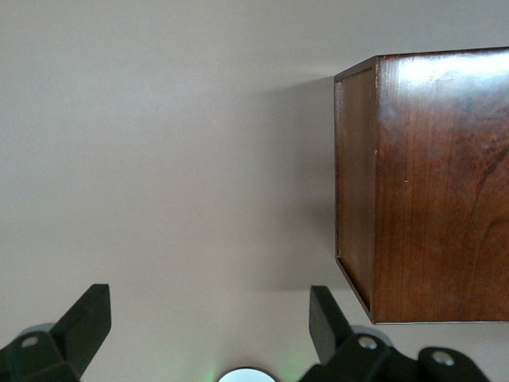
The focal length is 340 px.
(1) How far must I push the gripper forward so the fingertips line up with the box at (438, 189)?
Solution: Roughly 0.25 m.
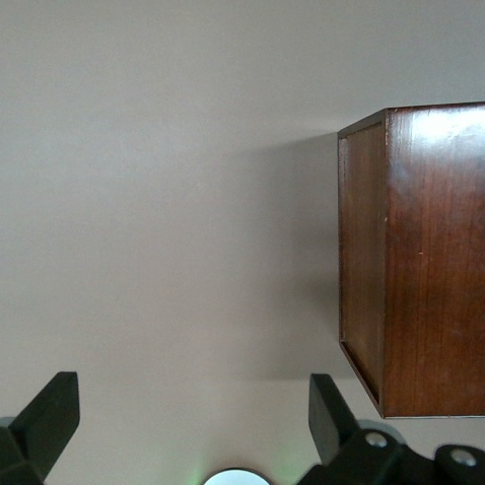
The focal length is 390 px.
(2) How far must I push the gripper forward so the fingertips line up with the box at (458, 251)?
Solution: Roughly 0.25 m.
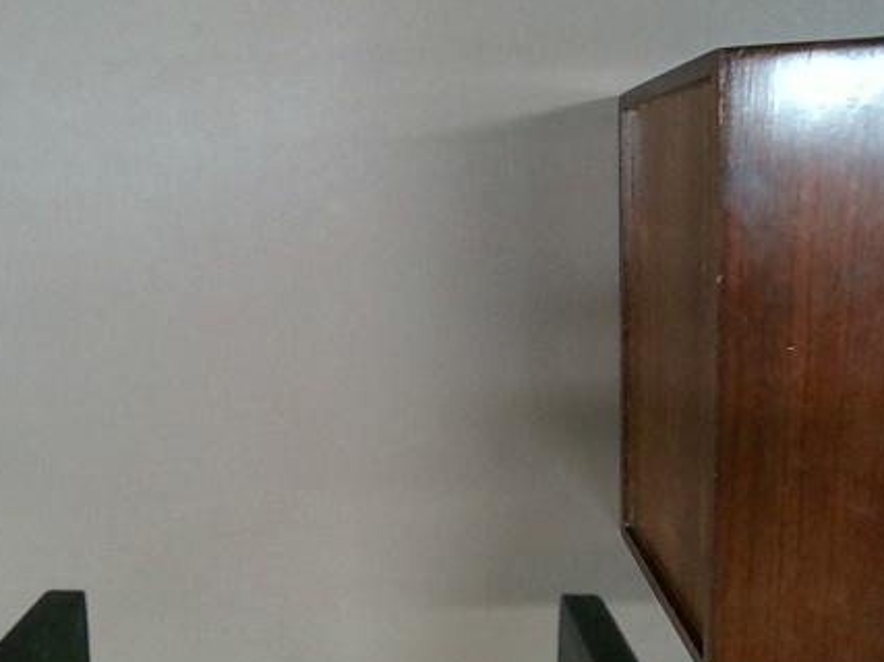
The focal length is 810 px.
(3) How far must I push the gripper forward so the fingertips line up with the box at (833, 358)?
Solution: Roughly 0.25 m.
